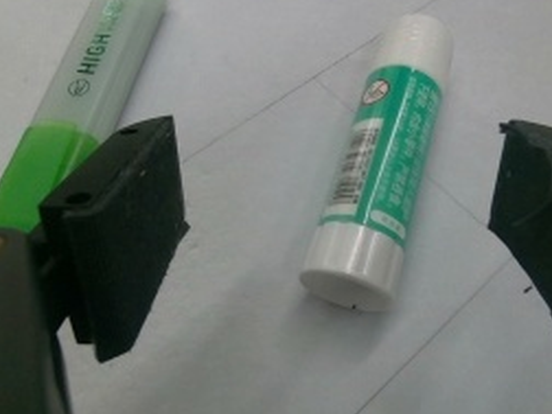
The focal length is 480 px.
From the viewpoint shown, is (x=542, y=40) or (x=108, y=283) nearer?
(x=108, y=283)

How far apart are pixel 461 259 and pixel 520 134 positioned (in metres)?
0.053

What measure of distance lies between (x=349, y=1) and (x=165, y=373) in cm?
15.6

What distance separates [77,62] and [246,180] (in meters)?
0.070

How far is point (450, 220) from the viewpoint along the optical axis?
14.4 cm

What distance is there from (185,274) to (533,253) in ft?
0.303

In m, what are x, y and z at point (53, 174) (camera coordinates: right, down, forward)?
(-0.064, -0.010, 0.141)

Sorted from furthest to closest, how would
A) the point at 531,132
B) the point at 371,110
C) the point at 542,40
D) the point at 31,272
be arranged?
the point at 542,40 > the point at 371,110 > the point at 531,132 > the point at 31,272

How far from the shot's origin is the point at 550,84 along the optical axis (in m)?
0.168

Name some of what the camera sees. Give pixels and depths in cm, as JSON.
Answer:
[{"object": "green-and-white glue stick", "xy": [380, 163], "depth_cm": 12.6}, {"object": "green highlighter", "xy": [88, 86], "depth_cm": 15.8}]

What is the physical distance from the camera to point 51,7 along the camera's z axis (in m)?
0.197

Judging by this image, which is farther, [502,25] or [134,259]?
[502,25]

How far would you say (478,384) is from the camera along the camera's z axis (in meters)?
0.122

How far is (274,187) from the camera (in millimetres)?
153

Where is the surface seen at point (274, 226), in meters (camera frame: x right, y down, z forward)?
(0.000, 0.006, 0.147)

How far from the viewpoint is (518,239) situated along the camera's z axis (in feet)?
0.319

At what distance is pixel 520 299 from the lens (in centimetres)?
13.2

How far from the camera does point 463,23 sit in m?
0.184
